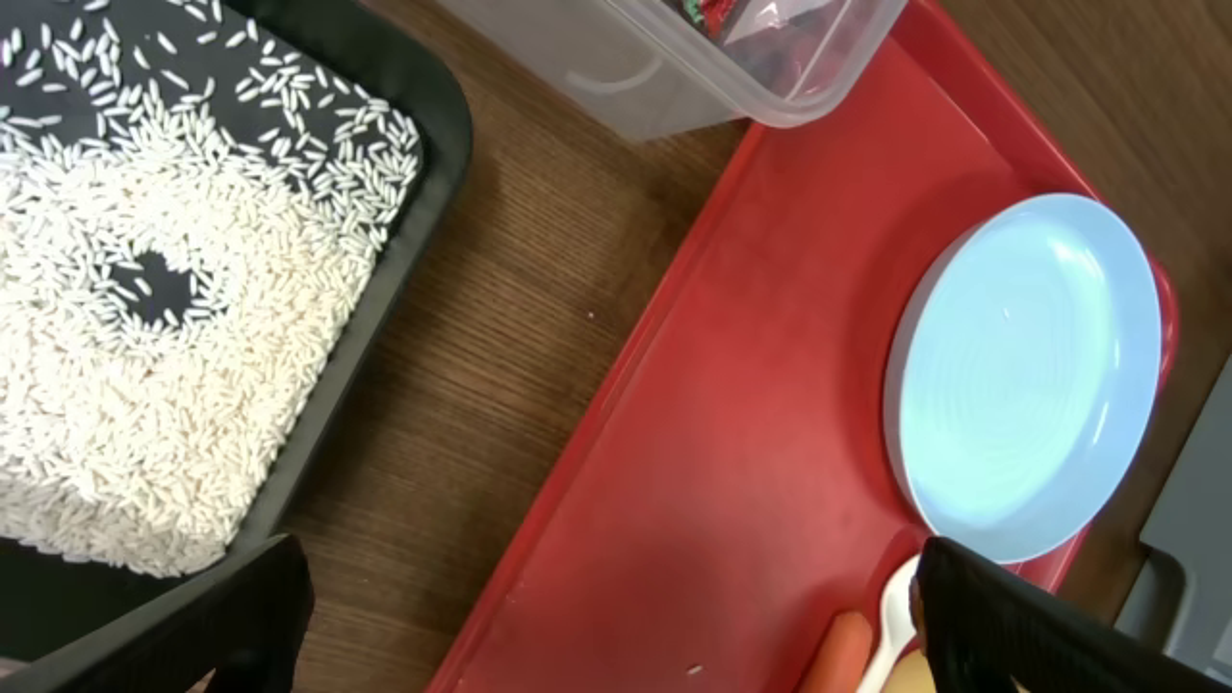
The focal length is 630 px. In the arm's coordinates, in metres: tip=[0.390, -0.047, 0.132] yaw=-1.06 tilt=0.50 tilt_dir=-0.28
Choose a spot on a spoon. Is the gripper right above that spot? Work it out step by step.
Spoon: pixel (896, 595)
Going straight down, the gripper lands at: (469, 398)
Offset right in the picture ≈ 0.204 m
Offset up in the picture ≈ -0.109 m
Picture right, in the arm's axes = (cos(yaw), sin(yaw)) = (cos(-1.06), sin(-1.06)) = (0.489, -0.872)
Picture up, in the arm's axes = (-sin(yaw), cos(yaw)) = (0.872, 0.489)
Move = offset right · picture right + offset up · picture up = 0.204 · (0.489, -0.872) + (-0.109) · (0.872, 0.489) = (0.005, -0.231) m
Target = tip + move = (0.390, -0.047) + (0.005, -0.231) = (0.395, -0.278) m
Length of the move = √(0.005² + (-0.231)²) = 0.231 m
Lined up (within 0.02 m)? 0.231 ≥ 0.02, so no
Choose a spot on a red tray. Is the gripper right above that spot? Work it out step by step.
Red tray: pixel (720, 526)
Going straight down, the gripper lands at: (469, 398)
Offset right in the picture ≈ 0.107 m
Offset up in the picture ≈ -0.062 m
Picture right, in the arm's axes = (cos(yaw), sin(yaw)) = (cos(-1.06), sin(-1.06)) = (0.489, -0.872)
Picture up, in the arm's axes = (-sin(yaw), cos(yaw)) = (0.872, 0.489)
Move = offset right · picture right + offset up · picture up = 0.107 · (0.489, -0.872) + (-0.062) · (0.872, 0.489) = (-0.002, -0.124) m
Target = tip + move = (0.390, -0.047) + (-0.002, -0.124) = (0.388, -0.171) m
Length of the move = √((-0.002)² + (-0.124)²) = 0.124 m
Lined up (within 0.02 m)? 0.124 ≥ 0.02, so no
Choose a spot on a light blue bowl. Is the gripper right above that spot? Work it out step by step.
Light blue bowl: pixel (1025, 355)
Going straight down, the gripper lands at: (469, 398)
Offset right in the picture ≈ 0.286 m
Offset up in the picture ≈ 0.008 m
Picture right, in the arm's axes = (cos(yaw), sin(yaw)) = (cos(-1.06), sin(-1.06)) = (0.489, -0.872)
Picture up, in the arm's axes = (-sin(yaw), cos(yaw)) = (0.872, 0.489)
Move = offset right · picture right + offset up · picture up = 0.286 · (0.489, -0.872) + 0.008 · (0.872, 0.489) = (0.147, -0.245) m
Target = tip + move = (0.390, -0.047) + (0.147, -0.245) = (0.537, -0.292) m
Length of the move = √(0.147² + (-0.245)²) = 0.286 m
Lined up (within 0.02 m)? 0.286 ≥ 0.02, so no
